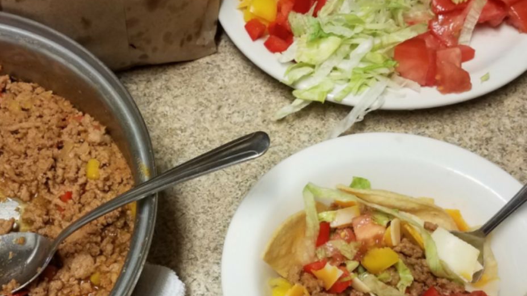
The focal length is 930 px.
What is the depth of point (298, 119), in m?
0.60
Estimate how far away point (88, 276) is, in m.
0.51
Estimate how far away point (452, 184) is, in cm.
50.5
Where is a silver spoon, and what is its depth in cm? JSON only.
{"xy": [40, 249], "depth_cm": 51.8}
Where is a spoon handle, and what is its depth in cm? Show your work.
Pixel: (180, 174)
Endpoints: (53, 242), (268, 136)
Size in pixels = √((268 − 53)² + (242 − 136)²) = 240 px
Actual size ≈ 12.3 cm
Depth = focal length × actual size / size in pixels = 930 × 12.3 / 240 = 47.7 cm
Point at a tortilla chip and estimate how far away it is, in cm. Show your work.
Pixel: (405, 204)
Endpoints: (339, 186), (455, 221)
Size in pixels = √((455 − 339)² + (221 − 186)²) = 121 px
Actual size ≈ 6.5 cm
Depth = focal length × actual size / size in pixels = 930 × 6.5 / 121 = 50.0 cm
